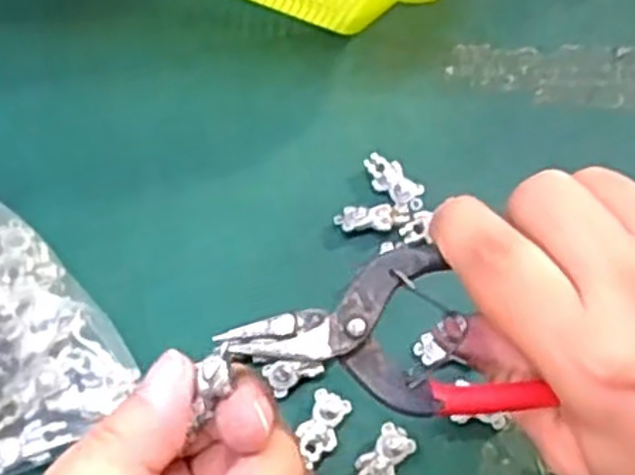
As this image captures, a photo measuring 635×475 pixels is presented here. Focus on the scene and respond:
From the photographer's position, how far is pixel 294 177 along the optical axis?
40.7 centimetres

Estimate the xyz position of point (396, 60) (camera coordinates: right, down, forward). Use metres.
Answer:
(0.040, -0.090, 0.434)

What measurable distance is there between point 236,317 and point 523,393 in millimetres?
170

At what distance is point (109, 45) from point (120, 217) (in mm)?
112

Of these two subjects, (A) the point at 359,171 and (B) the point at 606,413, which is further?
(A) the point at 359,171

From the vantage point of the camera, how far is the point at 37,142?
0.419m

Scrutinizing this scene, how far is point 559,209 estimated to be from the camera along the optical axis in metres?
0.228

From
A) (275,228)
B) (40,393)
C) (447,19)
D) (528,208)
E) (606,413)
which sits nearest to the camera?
(606,413)

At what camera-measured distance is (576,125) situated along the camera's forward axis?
0.400 metres

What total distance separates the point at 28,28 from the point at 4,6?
26 millimetres

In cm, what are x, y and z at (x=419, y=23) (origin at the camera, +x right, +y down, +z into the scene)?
(5.3, -11.2, 44.3)

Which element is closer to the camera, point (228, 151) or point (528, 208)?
point (528, 208)

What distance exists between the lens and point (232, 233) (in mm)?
395

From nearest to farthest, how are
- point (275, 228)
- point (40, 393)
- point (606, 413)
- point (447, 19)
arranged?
point (606, 413), point (40, 393), point (275, 228), point (447, 19)

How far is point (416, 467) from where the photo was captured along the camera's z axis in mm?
331

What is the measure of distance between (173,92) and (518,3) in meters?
0.187

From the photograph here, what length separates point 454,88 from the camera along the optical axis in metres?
0.422

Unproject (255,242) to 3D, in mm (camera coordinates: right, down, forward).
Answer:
(-28, 2, 392)

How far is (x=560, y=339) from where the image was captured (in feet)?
0.698

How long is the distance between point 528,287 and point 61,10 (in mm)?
358

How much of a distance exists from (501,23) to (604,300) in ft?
0.861

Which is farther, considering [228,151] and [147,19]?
[147,19]

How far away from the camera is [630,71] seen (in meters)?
0.418
